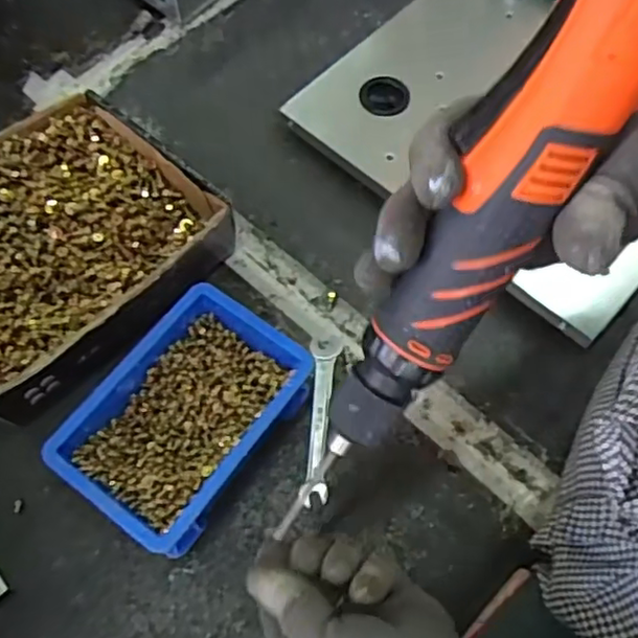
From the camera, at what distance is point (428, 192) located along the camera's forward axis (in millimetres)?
252

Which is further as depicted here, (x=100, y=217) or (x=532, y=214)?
(x=100, y=217)

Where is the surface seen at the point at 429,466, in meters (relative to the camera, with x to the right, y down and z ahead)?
(0.073, 0.098, 0.446)

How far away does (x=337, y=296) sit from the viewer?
0.498 meters

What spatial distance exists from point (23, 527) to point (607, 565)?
34.8cm

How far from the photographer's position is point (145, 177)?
51.4 cm

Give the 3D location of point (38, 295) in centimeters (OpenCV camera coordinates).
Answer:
(-20.0, -1.7, 47.9)

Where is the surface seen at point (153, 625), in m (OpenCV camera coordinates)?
(-0.100, 0.185, 0.405)

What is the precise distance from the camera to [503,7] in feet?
2.067

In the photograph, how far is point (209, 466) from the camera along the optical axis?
42.0 centimetres

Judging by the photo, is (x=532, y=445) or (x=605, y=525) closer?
(x=605, y=525)

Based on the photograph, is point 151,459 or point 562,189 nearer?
point 562,189

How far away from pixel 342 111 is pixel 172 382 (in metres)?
0.271

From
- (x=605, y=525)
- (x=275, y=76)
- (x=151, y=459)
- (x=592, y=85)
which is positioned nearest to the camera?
(x=592, y=85)

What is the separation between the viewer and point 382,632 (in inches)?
13.16

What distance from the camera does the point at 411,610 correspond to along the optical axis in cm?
35.1

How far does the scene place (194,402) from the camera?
438 millimetres

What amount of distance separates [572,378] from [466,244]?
24.2cm

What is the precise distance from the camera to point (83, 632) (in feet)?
1.328

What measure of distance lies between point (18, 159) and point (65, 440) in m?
0.239

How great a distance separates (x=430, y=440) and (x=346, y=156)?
0.233m

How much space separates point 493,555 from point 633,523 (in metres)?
0.112

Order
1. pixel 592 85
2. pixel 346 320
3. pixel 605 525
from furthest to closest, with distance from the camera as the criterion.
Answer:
1. pixel 346 320
2. pixel 605 525
3. pixel 592 85
